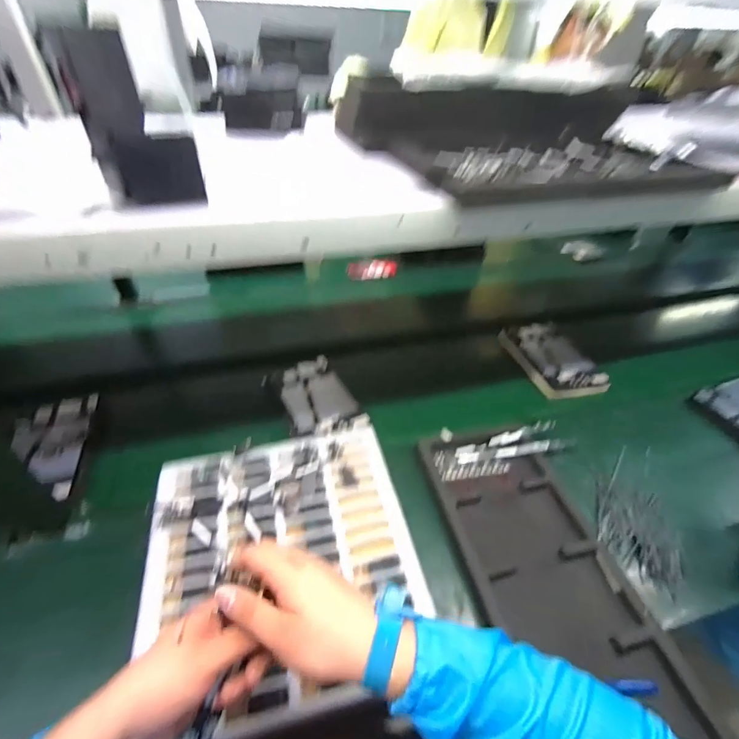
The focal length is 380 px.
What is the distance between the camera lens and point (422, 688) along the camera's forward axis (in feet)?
0.919

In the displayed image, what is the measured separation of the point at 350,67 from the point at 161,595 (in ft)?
5.207

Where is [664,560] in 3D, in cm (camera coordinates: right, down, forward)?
(46.2, 30.0, 60.2)

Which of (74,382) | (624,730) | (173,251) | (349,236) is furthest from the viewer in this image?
(74,382)

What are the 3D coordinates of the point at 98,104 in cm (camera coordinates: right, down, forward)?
(-26.9, -26.3, 36.6)

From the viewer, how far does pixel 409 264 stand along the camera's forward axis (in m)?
1.484

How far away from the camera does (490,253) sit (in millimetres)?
1426

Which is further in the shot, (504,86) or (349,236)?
(504,86)

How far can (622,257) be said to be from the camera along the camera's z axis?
5.591ft

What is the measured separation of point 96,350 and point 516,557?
1210 millimetres

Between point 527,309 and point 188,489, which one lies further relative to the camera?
point 527,309

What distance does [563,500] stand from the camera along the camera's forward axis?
66.3 centimetres

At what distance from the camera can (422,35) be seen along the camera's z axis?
1.673 m

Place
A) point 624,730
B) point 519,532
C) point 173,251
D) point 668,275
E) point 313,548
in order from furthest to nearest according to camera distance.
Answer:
1. point 668,275
2. point 519,532
3. point 313,548
4. point 173,251
5. point 624,730

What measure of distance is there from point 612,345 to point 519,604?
1.783m

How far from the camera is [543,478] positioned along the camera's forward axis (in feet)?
2.243

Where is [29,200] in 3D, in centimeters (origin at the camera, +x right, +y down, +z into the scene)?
(-55.2, -27.3, 59.4)

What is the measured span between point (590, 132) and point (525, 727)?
0.854 m

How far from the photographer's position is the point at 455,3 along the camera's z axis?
1.613m

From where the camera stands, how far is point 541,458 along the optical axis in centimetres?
70.7

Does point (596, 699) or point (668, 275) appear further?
point (668, 275)

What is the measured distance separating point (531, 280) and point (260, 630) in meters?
1.562

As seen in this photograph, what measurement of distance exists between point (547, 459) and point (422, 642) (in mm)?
502
